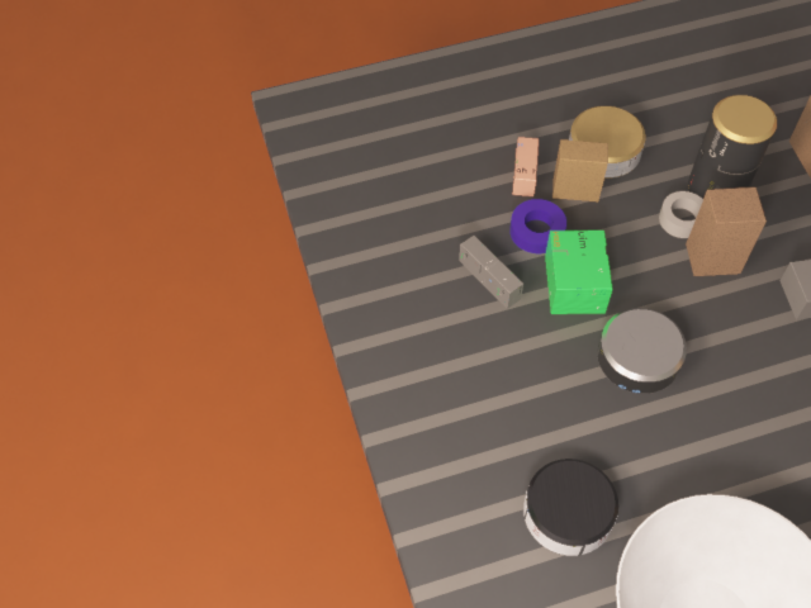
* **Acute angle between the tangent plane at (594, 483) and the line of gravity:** 90°
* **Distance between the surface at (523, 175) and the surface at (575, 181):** 58 millimeters
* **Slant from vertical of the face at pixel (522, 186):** 0°
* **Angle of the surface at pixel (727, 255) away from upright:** 0°
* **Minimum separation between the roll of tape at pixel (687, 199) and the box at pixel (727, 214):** 8 millimeters
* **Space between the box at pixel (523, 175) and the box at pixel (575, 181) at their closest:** 22 millimeters
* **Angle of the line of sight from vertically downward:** 32°
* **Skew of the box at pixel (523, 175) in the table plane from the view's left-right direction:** 83°
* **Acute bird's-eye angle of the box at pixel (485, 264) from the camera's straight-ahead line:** 38°
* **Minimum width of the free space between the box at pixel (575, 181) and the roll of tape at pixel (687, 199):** 69 millimeters
